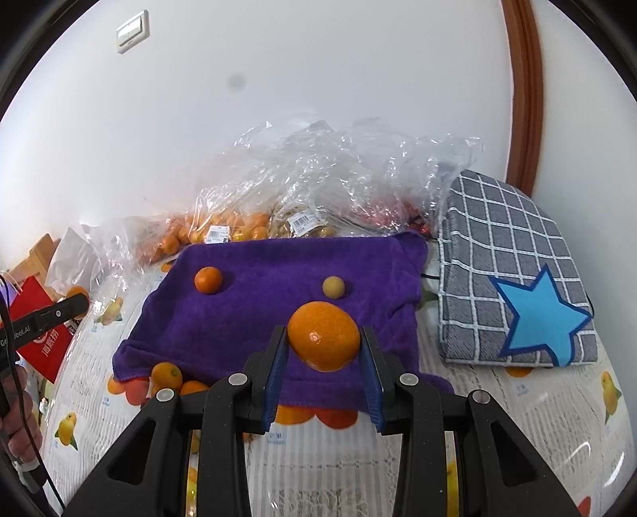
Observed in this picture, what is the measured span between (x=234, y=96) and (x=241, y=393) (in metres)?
0.47

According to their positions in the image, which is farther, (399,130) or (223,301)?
(399,130)

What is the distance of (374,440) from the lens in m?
0.17

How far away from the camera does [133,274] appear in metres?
0.36

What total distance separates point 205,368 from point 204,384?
1.6 cm

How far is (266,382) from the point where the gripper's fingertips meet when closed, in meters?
0.06

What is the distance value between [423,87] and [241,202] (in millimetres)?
408

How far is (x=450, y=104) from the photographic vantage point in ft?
1.15

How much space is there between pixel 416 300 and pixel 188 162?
1.609 feet

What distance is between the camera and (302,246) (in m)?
0.34

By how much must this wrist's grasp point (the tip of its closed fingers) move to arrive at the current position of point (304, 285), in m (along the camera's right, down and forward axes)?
(-0.025, -0.017, 0.184)

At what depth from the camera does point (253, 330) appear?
10.59 inches

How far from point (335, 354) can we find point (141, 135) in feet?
1.90

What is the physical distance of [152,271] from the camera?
387 mm

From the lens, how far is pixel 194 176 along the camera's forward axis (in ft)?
1.44

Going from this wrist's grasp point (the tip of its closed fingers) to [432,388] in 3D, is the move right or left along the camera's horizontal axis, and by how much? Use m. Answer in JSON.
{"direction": "right", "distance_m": 0.035}

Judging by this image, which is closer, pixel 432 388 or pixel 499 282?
pixel 432 388

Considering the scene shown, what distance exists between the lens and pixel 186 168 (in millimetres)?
427

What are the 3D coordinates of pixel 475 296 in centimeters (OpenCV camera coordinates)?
(17.9, 3.0, 24.6)

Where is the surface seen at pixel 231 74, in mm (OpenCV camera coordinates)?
(-165, -355, 314)

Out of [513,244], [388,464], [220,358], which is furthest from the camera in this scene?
[513,244]

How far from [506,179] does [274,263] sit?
0.56 metres

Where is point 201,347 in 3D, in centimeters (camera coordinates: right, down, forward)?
(-14.5, 9.1, 25.6)

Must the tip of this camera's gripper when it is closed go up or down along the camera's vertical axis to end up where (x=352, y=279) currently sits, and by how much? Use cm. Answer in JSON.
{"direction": "up", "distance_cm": 2.5}

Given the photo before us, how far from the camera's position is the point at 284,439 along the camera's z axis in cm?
17.9

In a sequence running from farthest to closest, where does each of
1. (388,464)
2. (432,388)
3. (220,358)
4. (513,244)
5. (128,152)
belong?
(128,152) > (513,244) > (220,358) > (388,464) > (432,388)

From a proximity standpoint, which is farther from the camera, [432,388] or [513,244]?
[513,244]
